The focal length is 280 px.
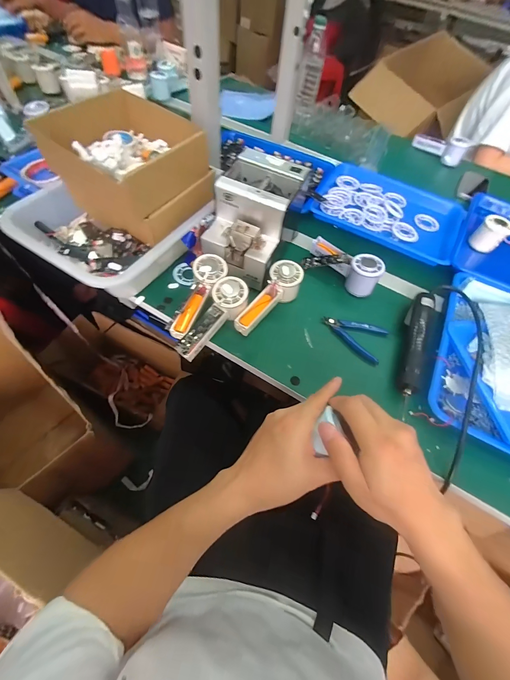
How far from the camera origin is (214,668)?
0.26 meters

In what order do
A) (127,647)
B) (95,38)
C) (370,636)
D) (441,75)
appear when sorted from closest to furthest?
(127,647), (370,636), (95,38), (441,75)

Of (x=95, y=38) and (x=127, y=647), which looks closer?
(x=127, y=647)

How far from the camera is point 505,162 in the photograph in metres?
0.90

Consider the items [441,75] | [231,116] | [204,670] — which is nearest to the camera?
[204,670]

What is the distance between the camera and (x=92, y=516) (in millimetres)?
788

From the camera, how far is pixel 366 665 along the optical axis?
386mm

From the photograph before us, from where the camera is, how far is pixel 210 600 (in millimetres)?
378

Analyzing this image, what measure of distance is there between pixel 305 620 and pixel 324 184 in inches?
34.25

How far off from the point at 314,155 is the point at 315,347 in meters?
0.60

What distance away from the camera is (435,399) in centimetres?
42.6

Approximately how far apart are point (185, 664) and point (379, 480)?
0.24 meters

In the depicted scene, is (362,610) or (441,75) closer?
(362,610)

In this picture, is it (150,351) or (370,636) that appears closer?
(370,636)

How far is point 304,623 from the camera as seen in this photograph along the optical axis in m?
0.39

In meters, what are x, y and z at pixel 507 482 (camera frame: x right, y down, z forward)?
(0.368, 0.208, 0.403)

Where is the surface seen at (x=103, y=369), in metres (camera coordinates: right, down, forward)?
(-0.661, 0.130, 1.209)

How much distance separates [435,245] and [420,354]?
0.35 meters

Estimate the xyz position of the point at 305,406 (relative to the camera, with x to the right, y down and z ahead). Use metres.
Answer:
(0.056, 0.073, 0.305)

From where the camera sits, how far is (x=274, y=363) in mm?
458

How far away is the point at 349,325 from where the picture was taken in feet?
1.62

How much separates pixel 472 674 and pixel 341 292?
498 mm

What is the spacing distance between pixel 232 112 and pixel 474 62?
123.4 cm
